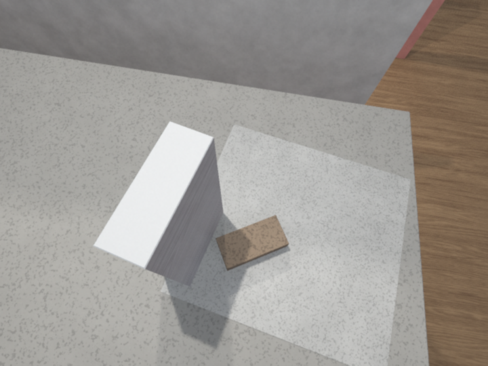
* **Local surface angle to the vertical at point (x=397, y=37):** 0 deg
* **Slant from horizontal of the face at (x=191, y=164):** 0 deg
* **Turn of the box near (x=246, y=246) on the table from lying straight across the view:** 22 deg
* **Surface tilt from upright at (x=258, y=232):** 90 deg
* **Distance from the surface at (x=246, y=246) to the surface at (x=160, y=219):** 21 cm
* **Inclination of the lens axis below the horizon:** 67 deg
